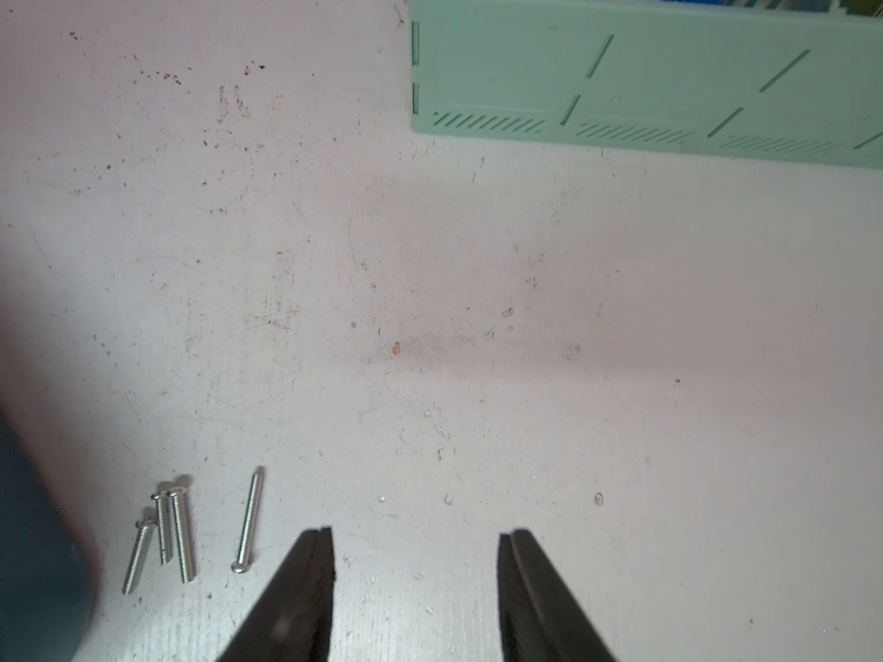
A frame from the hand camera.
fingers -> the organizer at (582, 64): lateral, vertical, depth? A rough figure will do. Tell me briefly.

Estimate: 3 inches to the right, 4 inches up and 6 inches forward.

